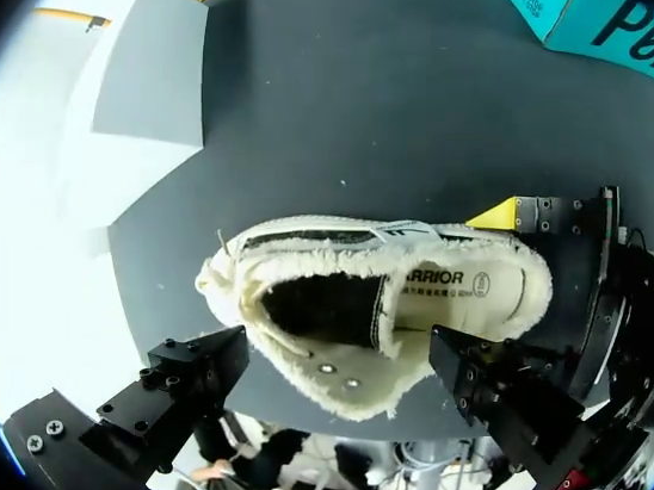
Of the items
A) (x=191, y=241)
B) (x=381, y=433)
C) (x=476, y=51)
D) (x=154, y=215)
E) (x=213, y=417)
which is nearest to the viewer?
(x=213, y=417)

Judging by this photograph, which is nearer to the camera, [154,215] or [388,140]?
[388,140]

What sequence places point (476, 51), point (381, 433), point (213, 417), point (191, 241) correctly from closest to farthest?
1. point (213, 417)
2. point (476, 51)
3. point (381, 433)
4. point (191, 241)

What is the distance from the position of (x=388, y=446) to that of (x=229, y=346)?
997 millimetres

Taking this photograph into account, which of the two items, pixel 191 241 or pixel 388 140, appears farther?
pixel 191 241

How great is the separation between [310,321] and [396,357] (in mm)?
81

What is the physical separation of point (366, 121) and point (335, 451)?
42.17 inches

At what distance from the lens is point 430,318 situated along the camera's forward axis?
16.2cm

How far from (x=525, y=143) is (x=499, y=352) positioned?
161mm

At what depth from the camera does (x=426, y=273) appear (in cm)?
16.3

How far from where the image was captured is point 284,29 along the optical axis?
0.650ft

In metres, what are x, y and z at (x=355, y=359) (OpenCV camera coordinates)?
(0.017, 0.071, 0.145)

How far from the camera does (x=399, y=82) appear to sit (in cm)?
16.7

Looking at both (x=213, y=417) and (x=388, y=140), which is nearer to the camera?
(x=213, y=417)

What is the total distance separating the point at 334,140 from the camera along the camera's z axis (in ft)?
0.643

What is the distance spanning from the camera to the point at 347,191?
19.7cm

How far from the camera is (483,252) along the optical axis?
0.124m

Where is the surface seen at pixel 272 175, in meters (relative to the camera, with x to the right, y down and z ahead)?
(-0.050, -0.064, 0.223)

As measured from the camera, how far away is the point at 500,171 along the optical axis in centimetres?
14.7

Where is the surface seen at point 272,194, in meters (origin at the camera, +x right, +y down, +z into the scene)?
(-0.050, -0.046, 0.225)

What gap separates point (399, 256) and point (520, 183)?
0.123 meters

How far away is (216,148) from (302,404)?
1.007 feet

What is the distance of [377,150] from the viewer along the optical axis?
0.183 metres
